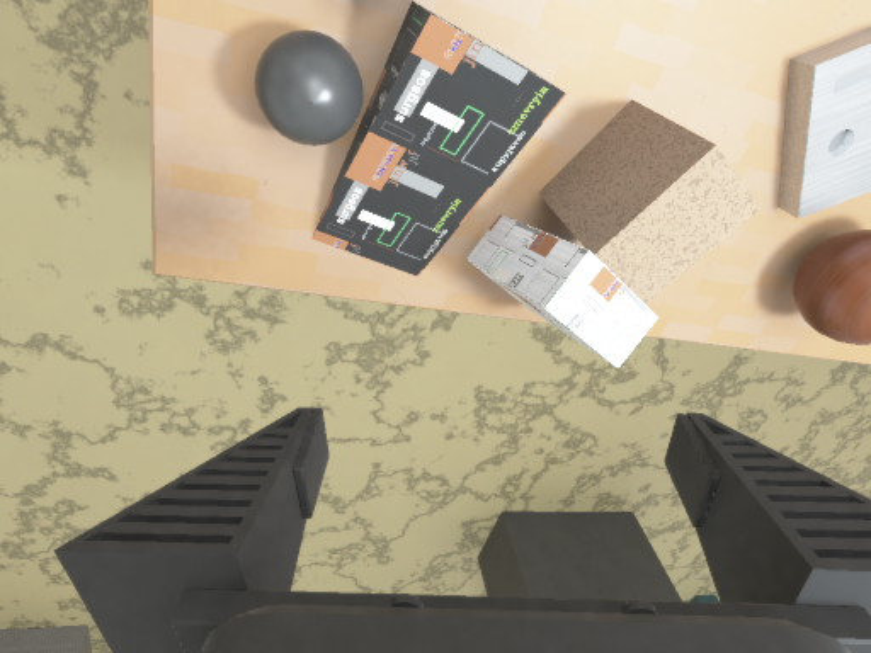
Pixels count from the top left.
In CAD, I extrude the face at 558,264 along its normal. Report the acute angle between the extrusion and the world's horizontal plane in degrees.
0°
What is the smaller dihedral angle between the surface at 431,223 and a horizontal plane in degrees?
20°
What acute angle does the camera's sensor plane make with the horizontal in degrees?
38°
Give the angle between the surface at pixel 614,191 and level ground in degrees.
90°
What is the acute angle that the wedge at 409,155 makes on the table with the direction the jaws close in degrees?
61°
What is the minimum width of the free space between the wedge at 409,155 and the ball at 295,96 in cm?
0.6cm
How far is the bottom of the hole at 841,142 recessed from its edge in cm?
0.6cm
